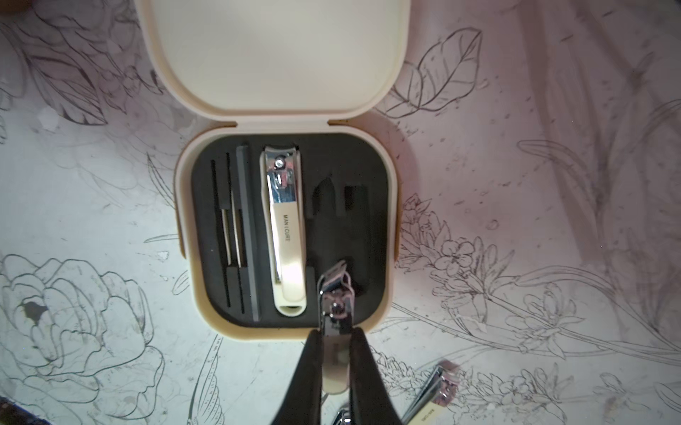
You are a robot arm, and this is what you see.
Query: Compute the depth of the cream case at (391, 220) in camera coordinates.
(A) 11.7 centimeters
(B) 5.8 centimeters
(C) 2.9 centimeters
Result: (A) 11.7 centimeters
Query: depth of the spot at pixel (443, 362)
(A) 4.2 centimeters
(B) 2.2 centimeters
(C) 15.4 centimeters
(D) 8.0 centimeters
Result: (C) 15.4 centimeters
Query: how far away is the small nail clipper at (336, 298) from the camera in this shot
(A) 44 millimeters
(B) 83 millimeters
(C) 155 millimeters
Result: (B) 83 millimeters
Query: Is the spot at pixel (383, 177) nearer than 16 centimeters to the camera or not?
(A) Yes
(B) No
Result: (A) Yes
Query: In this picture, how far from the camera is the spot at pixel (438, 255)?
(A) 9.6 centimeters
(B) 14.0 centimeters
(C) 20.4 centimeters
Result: (B) 14.0 centimeters
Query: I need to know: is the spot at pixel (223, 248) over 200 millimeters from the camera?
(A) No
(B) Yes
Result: (A) No
